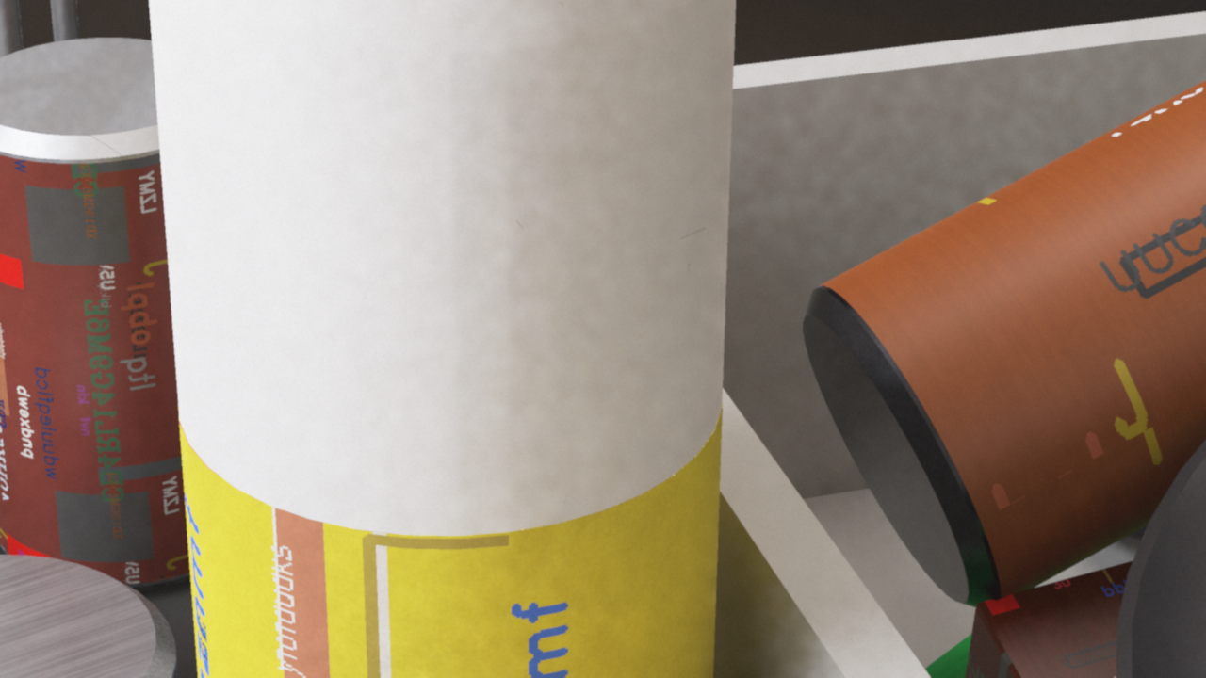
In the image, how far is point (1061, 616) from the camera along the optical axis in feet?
1.78

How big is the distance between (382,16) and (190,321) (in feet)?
0.23

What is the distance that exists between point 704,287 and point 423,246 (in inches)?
2.02

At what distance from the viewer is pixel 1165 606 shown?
506mm

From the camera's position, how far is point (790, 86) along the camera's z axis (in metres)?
0.65

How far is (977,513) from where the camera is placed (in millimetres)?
525

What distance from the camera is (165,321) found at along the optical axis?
2.099ft

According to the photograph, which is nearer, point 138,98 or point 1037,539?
point 1037,539

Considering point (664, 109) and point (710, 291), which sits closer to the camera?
point (664, 109)

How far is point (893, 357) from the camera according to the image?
0.53 m

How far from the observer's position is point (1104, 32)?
0.68m

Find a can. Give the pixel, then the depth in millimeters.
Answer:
(88, 316), 634 millimeters

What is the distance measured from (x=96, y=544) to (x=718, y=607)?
0.710 feet

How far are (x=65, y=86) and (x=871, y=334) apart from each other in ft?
0.71

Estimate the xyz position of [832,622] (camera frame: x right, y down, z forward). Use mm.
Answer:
(38, 47, 453)

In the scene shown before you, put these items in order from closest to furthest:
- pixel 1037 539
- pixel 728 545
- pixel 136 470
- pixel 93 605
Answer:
pixel 728 545 → pixel 1037 539 → pixel 93 605 → pixel 136 470

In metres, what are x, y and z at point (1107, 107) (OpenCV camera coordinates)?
(0.125, -0.057, 0.683)

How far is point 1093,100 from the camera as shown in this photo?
2.233ft
